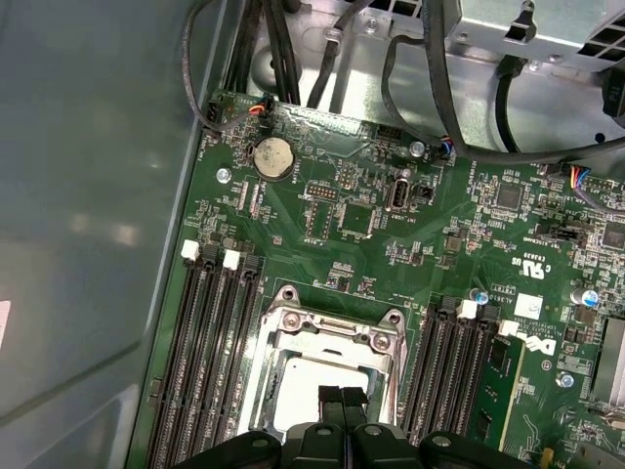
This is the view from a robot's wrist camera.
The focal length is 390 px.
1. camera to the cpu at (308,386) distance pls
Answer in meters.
0.190 m
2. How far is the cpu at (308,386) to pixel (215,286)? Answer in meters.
0.068 m
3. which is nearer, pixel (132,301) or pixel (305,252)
pixel (132,301)
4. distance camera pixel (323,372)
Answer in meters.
0.191 m
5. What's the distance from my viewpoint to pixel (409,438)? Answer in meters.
0.195 m
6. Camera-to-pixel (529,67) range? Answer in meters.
0.212 m
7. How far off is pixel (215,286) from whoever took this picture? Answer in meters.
0.196 m
